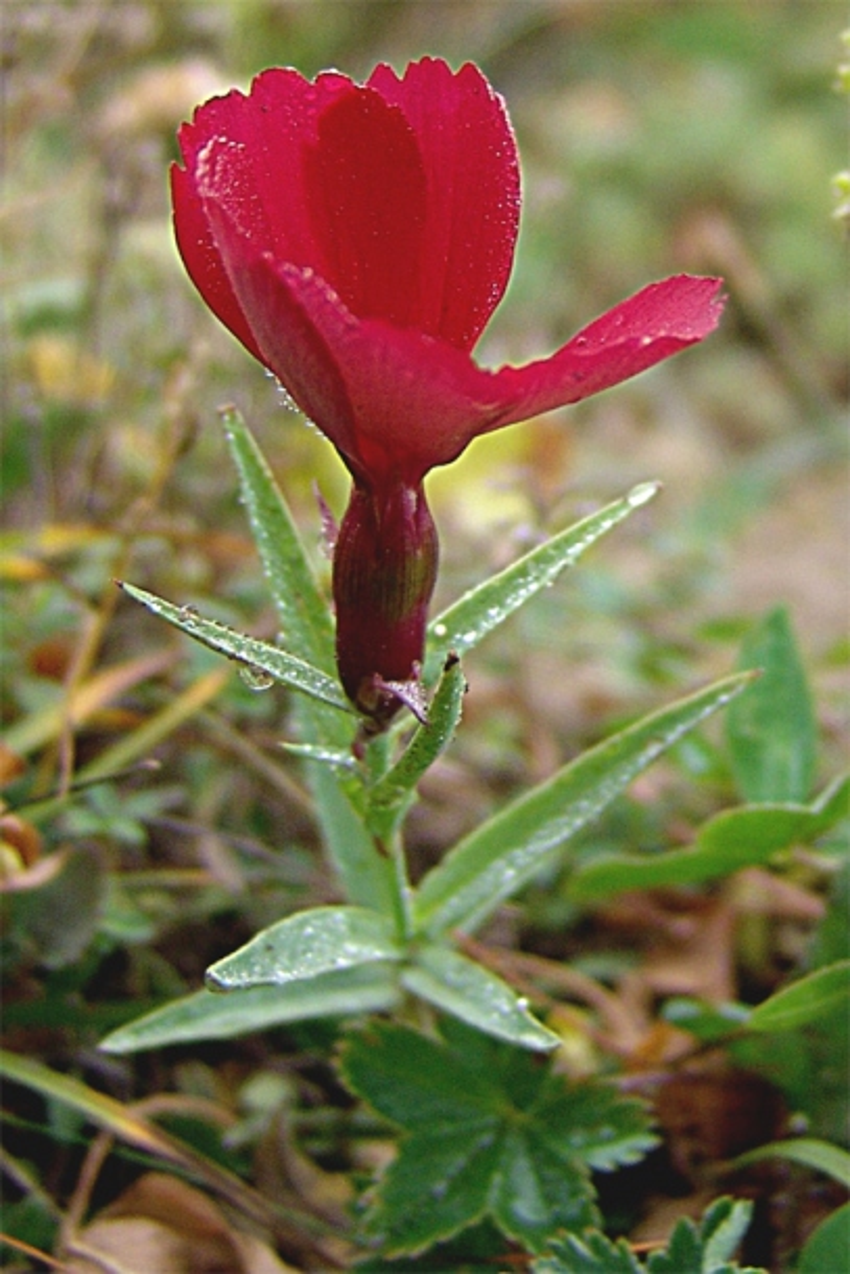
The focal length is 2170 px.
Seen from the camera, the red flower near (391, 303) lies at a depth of 13 centimetres.
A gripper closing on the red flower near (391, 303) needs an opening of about 4 centimetres.
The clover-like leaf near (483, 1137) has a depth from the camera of 15 centimetres.
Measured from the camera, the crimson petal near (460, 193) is 13 centimetres away.
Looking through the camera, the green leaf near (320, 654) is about 15 centimetres away.
